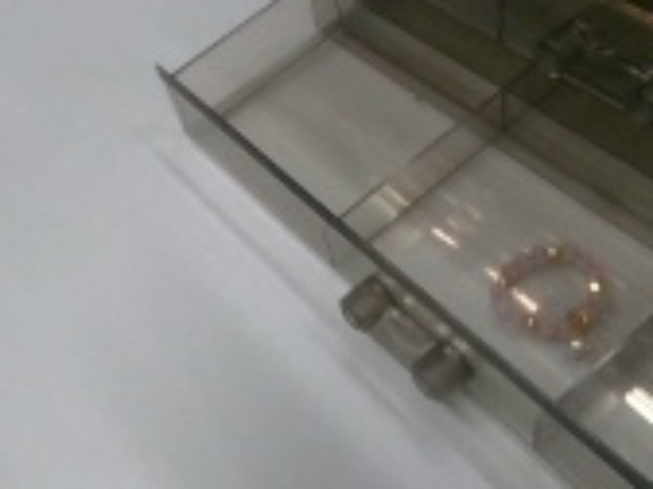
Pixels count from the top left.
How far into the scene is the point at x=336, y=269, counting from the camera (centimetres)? 23.3cm
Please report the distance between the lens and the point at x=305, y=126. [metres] 0.271m
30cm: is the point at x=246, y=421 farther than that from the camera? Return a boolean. false
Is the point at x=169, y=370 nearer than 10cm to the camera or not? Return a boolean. false
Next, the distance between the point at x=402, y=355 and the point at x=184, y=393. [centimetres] 5.7cm
